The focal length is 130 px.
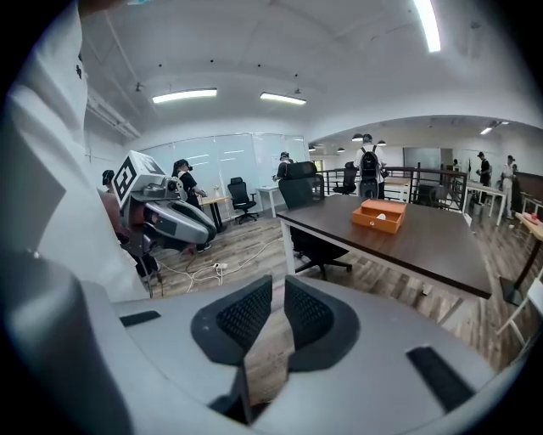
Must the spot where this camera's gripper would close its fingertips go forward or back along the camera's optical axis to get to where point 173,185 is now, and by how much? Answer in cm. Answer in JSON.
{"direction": "forward", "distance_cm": 7.8}

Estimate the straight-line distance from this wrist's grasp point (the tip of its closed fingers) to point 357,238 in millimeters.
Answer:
571

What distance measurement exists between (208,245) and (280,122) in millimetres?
4307

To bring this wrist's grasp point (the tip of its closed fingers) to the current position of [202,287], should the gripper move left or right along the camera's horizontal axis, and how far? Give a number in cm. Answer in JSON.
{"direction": "left", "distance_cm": 83.5}

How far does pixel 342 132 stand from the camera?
3491 millimetres

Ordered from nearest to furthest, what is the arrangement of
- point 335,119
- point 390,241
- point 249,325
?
point 249,325, point 390,241, point 335,119

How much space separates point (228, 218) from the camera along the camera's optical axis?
3513 millimetres

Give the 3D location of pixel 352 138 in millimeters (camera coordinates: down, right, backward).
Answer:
(-3025, 3141, -4175)

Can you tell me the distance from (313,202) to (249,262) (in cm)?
116.4

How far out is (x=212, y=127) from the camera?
2922mm

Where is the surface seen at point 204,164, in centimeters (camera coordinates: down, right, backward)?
(-133.9, -183.5, -301.7)

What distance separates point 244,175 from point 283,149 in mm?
1688

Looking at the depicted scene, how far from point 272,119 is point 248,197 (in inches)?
109.08

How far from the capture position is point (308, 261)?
1562 millimetres

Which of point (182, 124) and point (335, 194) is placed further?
point (182, 124)

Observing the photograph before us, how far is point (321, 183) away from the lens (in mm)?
1361

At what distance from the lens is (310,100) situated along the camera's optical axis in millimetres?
3216

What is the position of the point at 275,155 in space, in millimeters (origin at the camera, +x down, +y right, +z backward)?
(-1941, 61, -3981)

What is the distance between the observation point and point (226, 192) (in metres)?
3.406

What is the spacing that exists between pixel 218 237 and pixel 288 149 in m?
3.620

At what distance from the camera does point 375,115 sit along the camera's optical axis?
226.6 centimetres

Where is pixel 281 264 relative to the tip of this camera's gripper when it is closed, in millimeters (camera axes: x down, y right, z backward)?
(592, 108, -1491)

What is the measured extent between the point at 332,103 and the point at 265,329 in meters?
5.311

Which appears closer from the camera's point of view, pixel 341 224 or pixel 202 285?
pixel 341 224

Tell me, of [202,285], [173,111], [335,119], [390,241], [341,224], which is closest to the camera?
[390,241]

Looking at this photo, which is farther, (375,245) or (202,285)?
(202,285)

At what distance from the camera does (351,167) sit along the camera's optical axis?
3.206 metres
